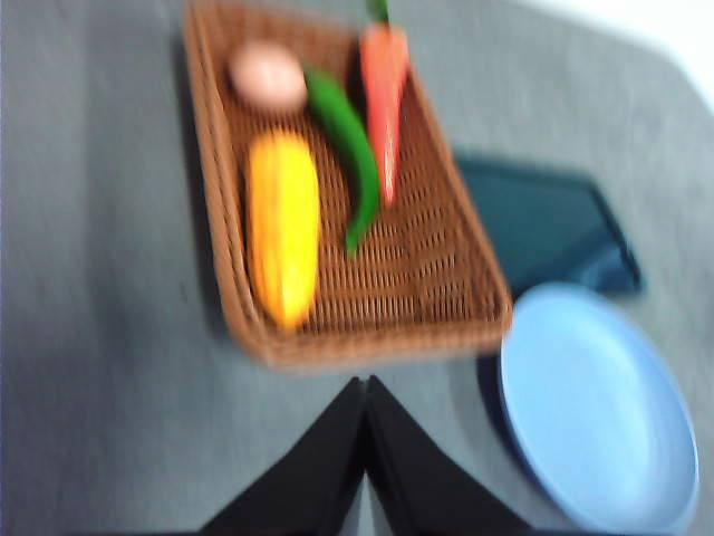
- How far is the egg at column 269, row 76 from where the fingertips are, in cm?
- Something like 31.8 cm.
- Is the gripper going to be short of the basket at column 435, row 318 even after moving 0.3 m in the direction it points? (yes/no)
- no
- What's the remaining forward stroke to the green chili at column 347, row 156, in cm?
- The green chili at column 347, row 156: 29.7 cm.
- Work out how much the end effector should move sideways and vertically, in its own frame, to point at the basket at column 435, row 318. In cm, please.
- Go 4.9 cm right and 9.0 cm down.
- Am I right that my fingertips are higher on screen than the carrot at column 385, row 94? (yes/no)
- No.
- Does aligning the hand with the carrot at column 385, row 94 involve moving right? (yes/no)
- yes
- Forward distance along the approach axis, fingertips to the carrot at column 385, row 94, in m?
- 0.329 m.
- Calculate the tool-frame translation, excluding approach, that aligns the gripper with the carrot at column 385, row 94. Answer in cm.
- Shift 1.5 cm right and 5.9 cm up.
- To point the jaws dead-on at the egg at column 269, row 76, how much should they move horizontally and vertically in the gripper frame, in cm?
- The gripper should go 7.3 cm left and 7.3 cm up.
